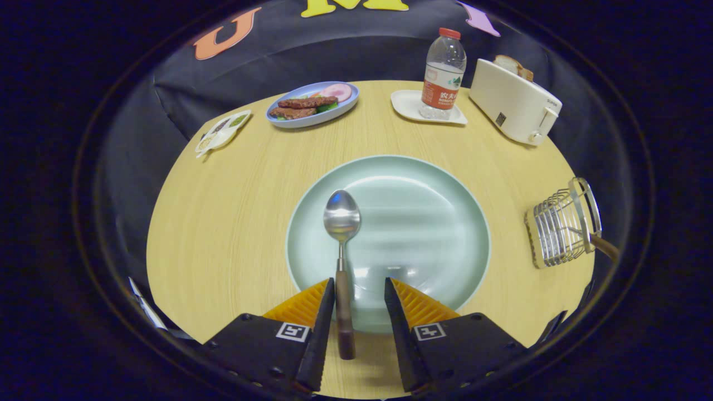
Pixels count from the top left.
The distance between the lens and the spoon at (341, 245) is 175 mm.
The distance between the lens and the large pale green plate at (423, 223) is 187 mm.
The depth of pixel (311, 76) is 455 mm.
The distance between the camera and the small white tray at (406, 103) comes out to 319 mm.
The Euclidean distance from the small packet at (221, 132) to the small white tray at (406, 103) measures 458 mm.
